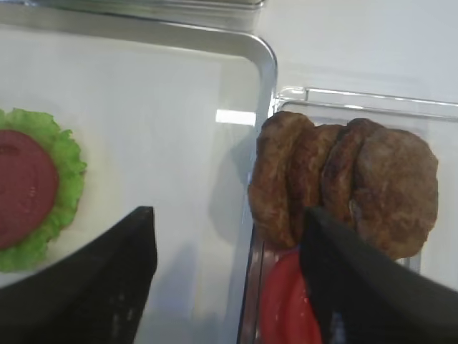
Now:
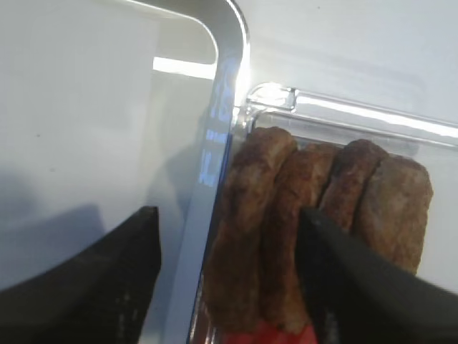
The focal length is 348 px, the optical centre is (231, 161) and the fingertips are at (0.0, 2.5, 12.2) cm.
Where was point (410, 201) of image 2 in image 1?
[394, 151]
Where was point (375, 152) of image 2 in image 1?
[369, 124]
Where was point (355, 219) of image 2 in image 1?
[353, 165]
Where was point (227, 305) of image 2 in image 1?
[261, 205]
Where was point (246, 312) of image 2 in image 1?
[277, 217]
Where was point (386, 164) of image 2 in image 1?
[378, 131]
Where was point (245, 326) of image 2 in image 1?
[278, 231]
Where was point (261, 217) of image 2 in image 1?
[283, 160]
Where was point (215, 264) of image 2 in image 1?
[253, 182]
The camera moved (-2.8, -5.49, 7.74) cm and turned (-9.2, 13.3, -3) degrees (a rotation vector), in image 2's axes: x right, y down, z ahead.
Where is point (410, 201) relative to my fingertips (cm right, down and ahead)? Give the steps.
Match in image 1: (394, 151)
Lens distortion: small
Corrected for the turn = (394, 151) rotated by (9.2, -13.3, 3) degrees = (307, 103)
Parallax in x = 307 − 410 = -103 px
Pixels from centre = 307 − 231 = 76 px
Depth = (focal length × move right − pixels from centre × move ahead) / parallax = (348 × (-2.8) − 76 × 7.74) / (-103) = (-974.4 − 588.24) / (-103) = -1562.64 / (-103) = 15.2 cm
Right of the camera = (x − centre x) × depth / focal length = (410 − 231) × 15.2 / 348 = 7.8 cm
Down from the camera = (y − centre y) × depth / focal length = (201 − 161) × 15.2 / 348 = 1.7 cm
Offset = (right, down, depth) − fingertips = (7.8, 1.7, 15.2) − (0.0, 2.5, 12.2) = (7.8, -0.8, 3.0) cm
Would closing now pinch that exact spot? no
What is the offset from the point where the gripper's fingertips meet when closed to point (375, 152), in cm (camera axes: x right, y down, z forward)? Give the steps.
Match in image 1: (369, 124)
Lens distortion: small
Corrected for the turn = (369, 124) rotated by (9.2, -13.3, 3) degrees = (287, 75)
Parallax in x = 287 − 375 = -88 px
Pixels from centre = 287 − 231 = 56 px
Depth = (focal length × move right − pixels from centre × move ahead) / parallax = (348 × (-2.8) − 56 × 7.74) / (-88) = (-974.4 − 433.44) / (-88) = -1407.84 / (-88) = 16.0 cm
Right of the camera = (x − centre x) × depth / focal length = (375 − 231) × 16.0 / 348 = 6.6 cm
Down from the camera = (y − centre y) × depth / focal length = (152 − 161) × 16.0 / 348 = -0.4 cm
Offset = (right, down, depth) − fingertips = (6.6, -0.4, 16.0) − (0.0, 2.5, 12.2) = (6.6, -2.9, 3.8) cm
Would closing now pinch that exact spot? no
